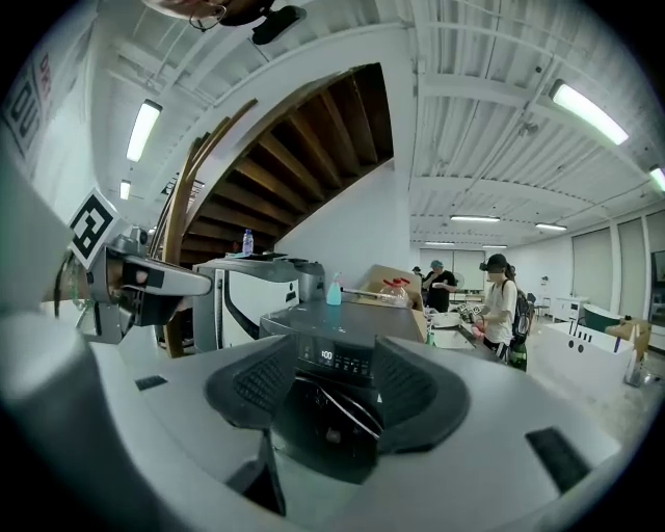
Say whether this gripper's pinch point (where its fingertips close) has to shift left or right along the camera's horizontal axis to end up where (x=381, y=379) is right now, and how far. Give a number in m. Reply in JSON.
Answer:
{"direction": "right", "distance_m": 0.038}

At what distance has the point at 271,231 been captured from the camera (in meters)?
2.073

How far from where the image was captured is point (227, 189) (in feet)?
3.820

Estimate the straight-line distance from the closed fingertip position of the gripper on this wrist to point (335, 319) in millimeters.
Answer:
550

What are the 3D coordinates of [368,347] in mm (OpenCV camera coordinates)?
(100, 239, 401)

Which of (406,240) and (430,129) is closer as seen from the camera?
(430,129)

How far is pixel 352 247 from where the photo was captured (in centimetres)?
196.9

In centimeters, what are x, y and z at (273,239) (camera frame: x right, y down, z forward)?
(-87.3, -33.5, 224.9)

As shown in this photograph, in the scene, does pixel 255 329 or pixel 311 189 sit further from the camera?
pixel 311 189

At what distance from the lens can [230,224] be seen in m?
1.581

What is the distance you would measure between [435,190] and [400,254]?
1.610 meters

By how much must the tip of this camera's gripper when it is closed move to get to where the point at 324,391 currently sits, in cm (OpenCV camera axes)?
(-1.7, 34.4, 29.7)

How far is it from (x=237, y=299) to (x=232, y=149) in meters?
1.124

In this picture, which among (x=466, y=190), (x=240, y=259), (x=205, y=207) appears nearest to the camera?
(x=240, y=259)

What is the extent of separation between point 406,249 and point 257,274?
2254mm

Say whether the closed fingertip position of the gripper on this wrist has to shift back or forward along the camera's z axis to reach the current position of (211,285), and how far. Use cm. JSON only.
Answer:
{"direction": "forward", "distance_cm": 6.1}

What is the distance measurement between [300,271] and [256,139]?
1.163 meters

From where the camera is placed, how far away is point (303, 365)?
18.10 inches

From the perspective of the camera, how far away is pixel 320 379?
43.0 centimetres

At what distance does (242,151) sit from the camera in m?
0.894

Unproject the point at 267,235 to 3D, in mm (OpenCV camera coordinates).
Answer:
(-952, -391, 2195)

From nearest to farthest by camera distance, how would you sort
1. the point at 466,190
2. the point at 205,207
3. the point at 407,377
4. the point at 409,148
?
the point at 407,377
the point at 205,207
the point at 409,148
the point at 466,190

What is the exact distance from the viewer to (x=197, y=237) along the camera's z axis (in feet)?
4.711

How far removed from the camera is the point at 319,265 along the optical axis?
168.1 centimetres

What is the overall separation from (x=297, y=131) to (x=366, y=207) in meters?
1.212

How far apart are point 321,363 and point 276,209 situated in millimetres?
1785

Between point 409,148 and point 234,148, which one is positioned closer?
point 234,148
